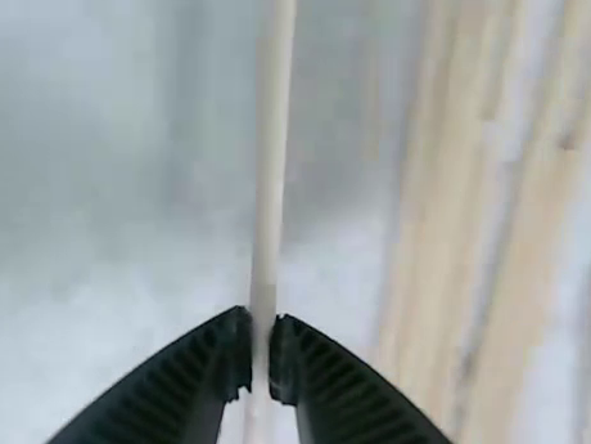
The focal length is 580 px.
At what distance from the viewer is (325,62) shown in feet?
0.474

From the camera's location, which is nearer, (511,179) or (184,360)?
(184,360)

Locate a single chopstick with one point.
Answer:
(274,128)

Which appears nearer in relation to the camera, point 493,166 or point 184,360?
point 184,360

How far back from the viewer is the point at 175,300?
15.1 centimetres

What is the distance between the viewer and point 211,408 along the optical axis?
10.8 cm

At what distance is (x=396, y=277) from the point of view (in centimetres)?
16.1

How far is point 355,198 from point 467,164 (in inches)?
1.25

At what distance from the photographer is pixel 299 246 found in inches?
6.04

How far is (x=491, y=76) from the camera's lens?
0.152m

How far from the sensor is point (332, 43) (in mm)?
144

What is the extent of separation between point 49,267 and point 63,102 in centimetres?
4.1

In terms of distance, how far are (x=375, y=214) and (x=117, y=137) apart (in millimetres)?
69

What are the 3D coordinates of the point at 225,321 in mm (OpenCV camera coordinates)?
(-15, 22, 126)

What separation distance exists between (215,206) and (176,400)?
5.8 centimetres

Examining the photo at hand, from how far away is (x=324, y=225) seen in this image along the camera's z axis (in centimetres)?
15.4

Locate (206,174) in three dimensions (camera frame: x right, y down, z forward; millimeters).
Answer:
(-22, -12, 146)
